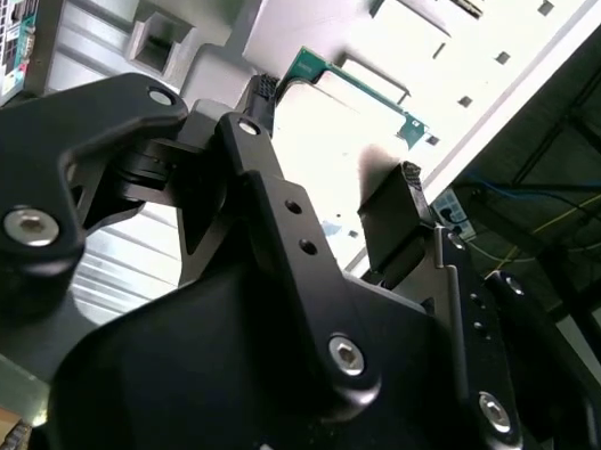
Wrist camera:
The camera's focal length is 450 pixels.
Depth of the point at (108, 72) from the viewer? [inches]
That's 14 in.

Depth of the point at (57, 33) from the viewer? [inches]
That's 12 in.

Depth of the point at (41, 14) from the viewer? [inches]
That's 12 in.

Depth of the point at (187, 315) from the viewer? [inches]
That's 3 in.

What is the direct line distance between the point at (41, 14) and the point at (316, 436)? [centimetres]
The distance is about 35 cm.

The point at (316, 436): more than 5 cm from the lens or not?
Yes

